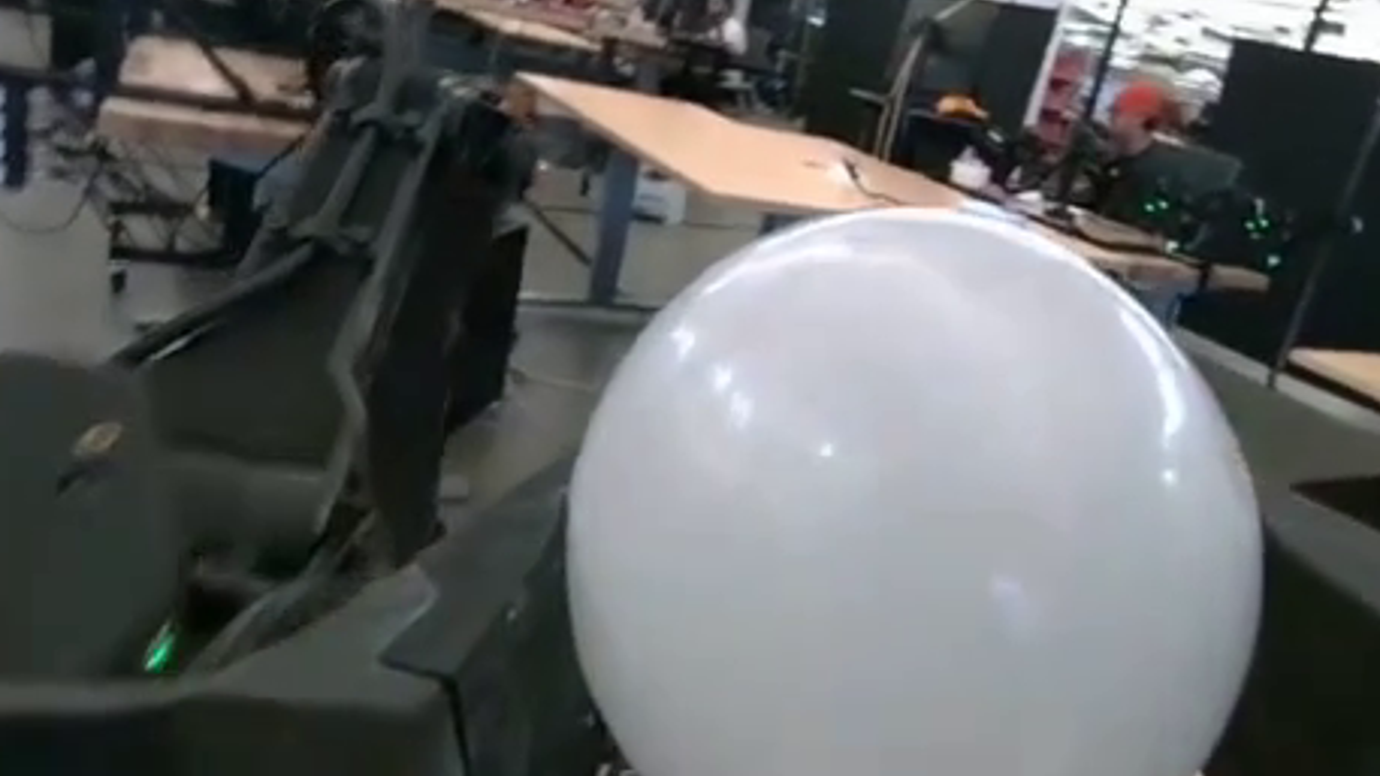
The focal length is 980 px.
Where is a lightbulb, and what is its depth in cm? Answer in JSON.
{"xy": [913, 514], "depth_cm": 7.0}
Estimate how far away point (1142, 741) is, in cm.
7.0
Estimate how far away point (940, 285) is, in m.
0.08
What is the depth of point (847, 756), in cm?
7.1
